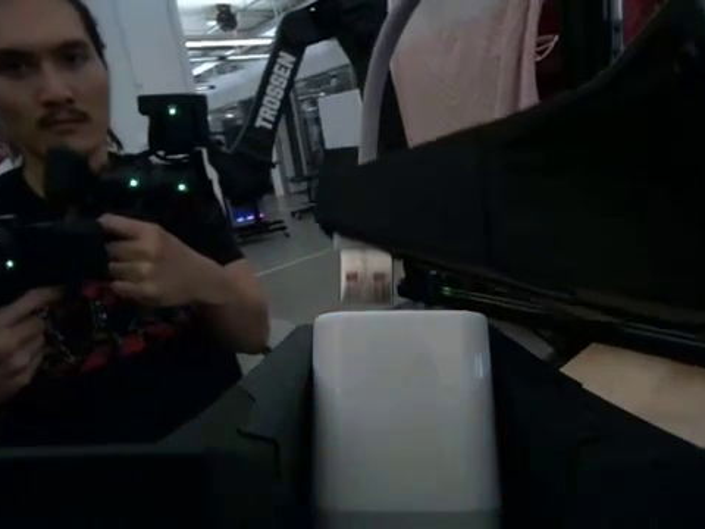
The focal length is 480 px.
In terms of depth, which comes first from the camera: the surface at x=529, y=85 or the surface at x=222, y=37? The surface at x=529, y=85.
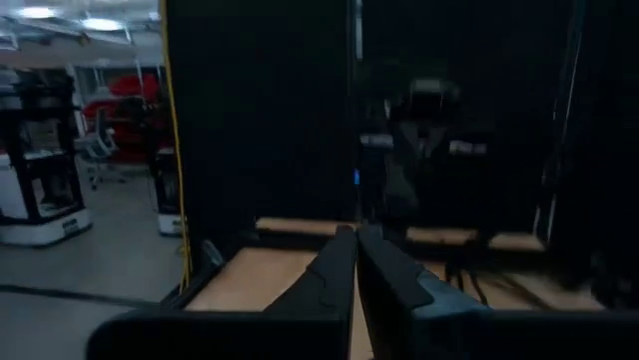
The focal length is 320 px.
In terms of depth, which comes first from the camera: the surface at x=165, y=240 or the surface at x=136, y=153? The surface at x=165, y=240.
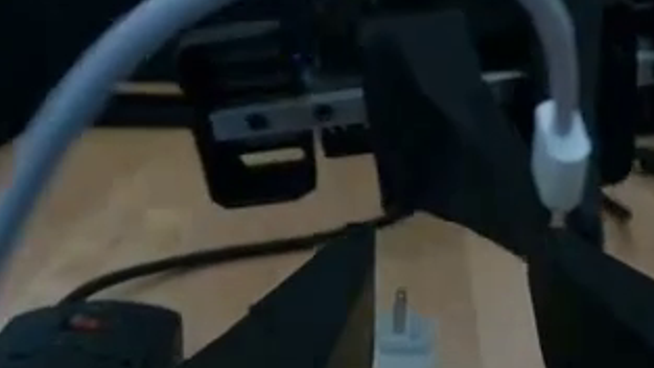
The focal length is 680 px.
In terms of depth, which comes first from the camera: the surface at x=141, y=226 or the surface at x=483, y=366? The surface at x=483, y=366.
